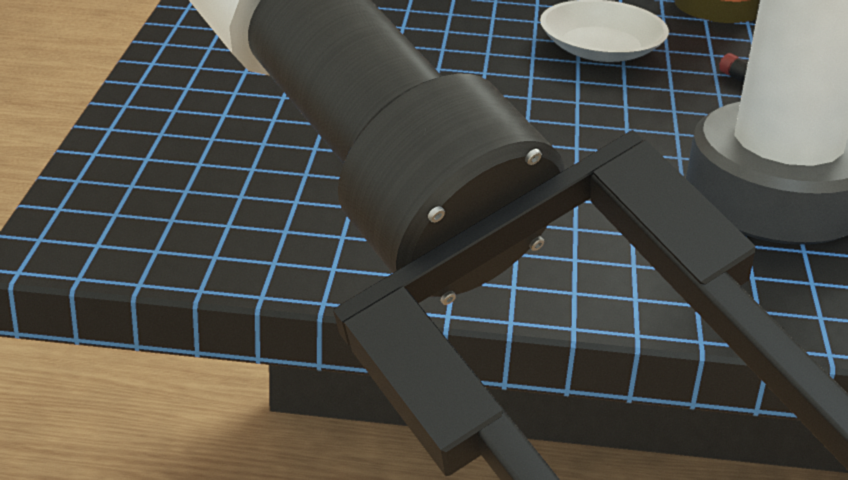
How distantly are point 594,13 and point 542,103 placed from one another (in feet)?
0.381

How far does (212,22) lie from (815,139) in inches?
12.11

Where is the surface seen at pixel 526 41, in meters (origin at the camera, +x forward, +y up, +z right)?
(0.829, 0.122, 0.063)

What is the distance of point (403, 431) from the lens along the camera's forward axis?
58.69 inches

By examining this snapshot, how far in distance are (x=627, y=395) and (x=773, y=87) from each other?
6.41 inches

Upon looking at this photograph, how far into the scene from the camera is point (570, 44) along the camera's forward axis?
0.791 metres

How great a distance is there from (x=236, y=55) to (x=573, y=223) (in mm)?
240

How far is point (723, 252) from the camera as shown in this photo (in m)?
0.384

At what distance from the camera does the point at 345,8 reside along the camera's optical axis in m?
0.436

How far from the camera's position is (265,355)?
591 mm

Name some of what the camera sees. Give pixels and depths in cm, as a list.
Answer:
- bowl [603,29]: 84.0 cm

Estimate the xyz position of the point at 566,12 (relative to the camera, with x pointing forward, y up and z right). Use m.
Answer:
(0.840, 0.142, 0.089)

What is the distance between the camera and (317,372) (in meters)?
1.471

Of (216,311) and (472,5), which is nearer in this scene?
(216,311)

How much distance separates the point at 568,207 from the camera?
16.26 inches

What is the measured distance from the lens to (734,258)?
38.3 centimetres

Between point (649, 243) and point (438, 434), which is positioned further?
point (649, 243)

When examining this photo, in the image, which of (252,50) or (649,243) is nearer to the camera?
(649,243)
